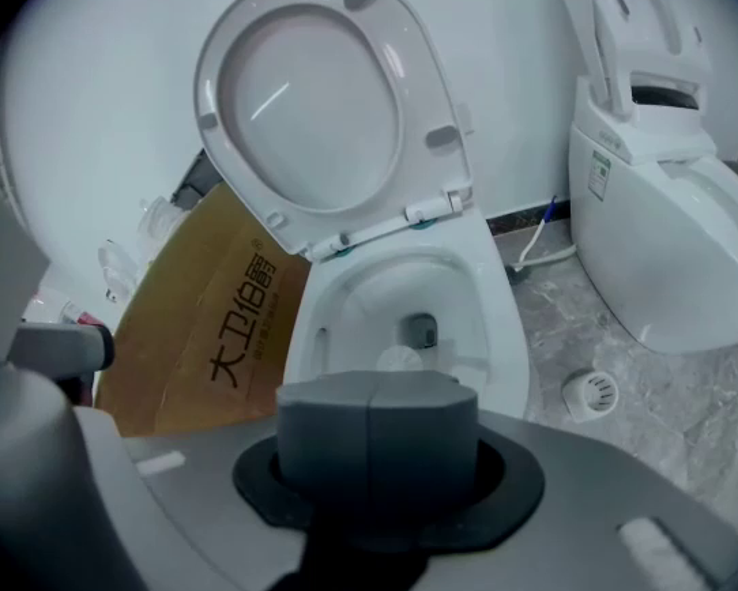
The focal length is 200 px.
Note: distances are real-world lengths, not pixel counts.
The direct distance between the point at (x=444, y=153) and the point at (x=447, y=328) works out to 300 millimeters.
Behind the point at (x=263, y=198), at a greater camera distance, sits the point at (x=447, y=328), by 67 millimeters.
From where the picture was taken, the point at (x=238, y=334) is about 433 millimeters away.
